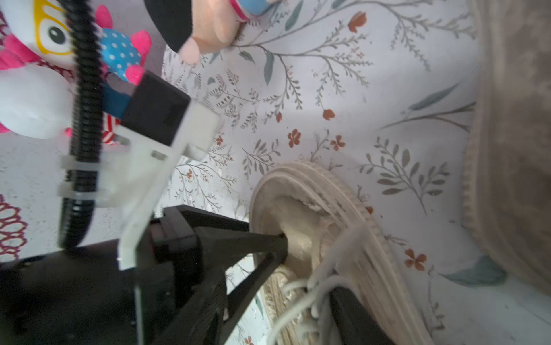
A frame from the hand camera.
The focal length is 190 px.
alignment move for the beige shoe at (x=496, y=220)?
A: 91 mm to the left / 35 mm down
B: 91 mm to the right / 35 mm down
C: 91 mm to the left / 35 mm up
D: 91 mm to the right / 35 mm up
D: 91 mm to the right / 35 mm up
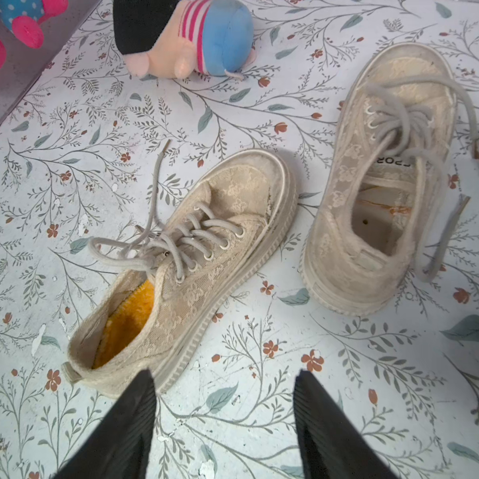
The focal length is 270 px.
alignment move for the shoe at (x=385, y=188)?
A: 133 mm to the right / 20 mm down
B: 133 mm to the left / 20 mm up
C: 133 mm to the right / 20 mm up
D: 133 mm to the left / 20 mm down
C: 133 mm to the right / 20 mm up
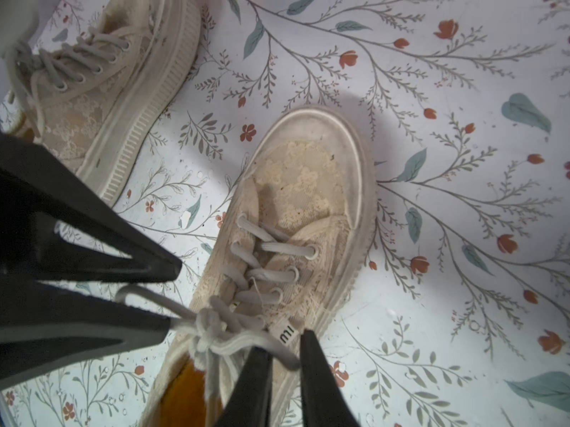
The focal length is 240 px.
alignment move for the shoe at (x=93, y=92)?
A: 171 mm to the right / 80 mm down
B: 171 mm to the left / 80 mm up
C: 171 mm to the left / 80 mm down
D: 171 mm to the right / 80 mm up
B: 171 mm to the left / 80 mm up
